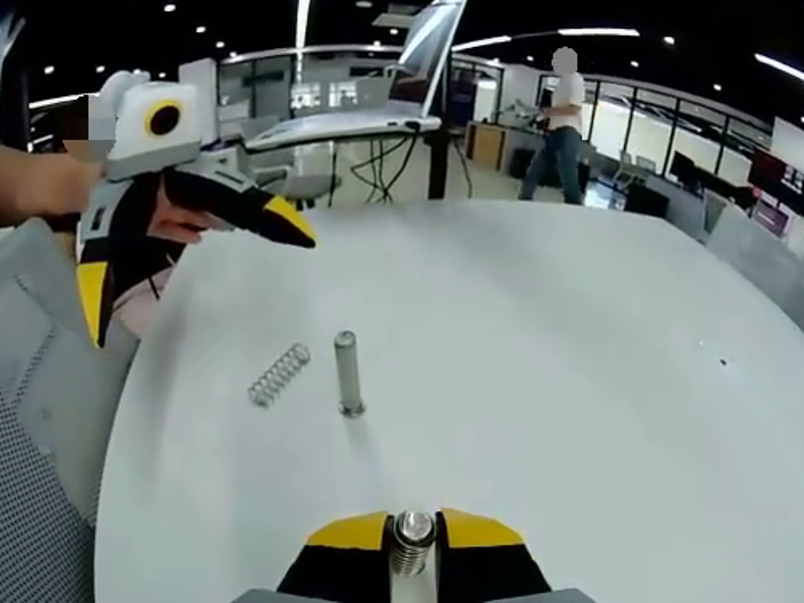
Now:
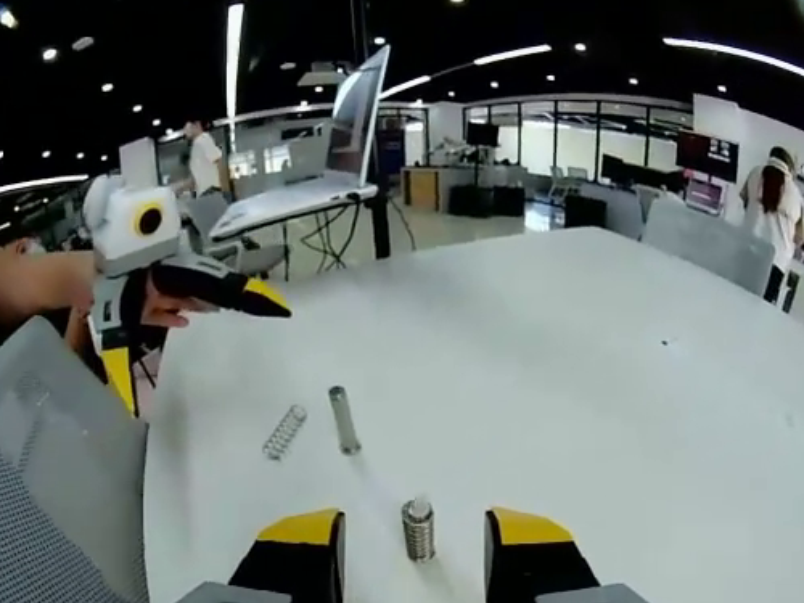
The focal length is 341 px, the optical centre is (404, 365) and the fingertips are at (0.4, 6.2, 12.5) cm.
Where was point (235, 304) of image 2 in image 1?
[252, 225]
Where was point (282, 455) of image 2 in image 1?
[270, 401]
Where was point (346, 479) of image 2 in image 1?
[340, 446]
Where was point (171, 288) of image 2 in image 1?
[184, 199]
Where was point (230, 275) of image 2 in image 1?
[251, 191]
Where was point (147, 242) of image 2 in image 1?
[159, 143]
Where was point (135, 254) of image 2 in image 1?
[144, 156]
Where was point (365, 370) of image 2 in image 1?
[386, 316]
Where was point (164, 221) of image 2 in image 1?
[183, 121]
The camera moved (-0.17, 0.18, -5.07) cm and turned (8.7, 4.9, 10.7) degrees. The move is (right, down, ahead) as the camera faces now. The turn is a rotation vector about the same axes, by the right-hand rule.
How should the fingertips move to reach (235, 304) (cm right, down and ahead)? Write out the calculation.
In image 1: (252, 225)
Lens distortion: too large to triangulate
Depth ≈ 25.9 cm
Right of the camera ≈ -14.2 cm
Down from the camera ≈ -5.1 cm
Offset = (right, down, depth) - fingertips = (-14.2, -5.1, 25.9) - (0.4, 6.2, 12.5) = (-14.6, -11.3, 13.4) cm
Would closing now pinch that exact spot? no
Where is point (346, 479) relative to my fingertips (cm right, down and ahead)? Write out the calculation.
In image 1: (340, 446)
Lens distortion: too large to triangulate
Depth ≈ 23.3 cm
Right of the camera ≈ -4.2 cm
Down from the camera ≈ 8.3 cm
Offset = (right, down, depth) - fingertips = (-4.2, 8.3, 23.3) - (0.4, 6.2, 12.5) = (-4.6, 2.1, 10.8) cm
Would closing now pinch that exact spot? no
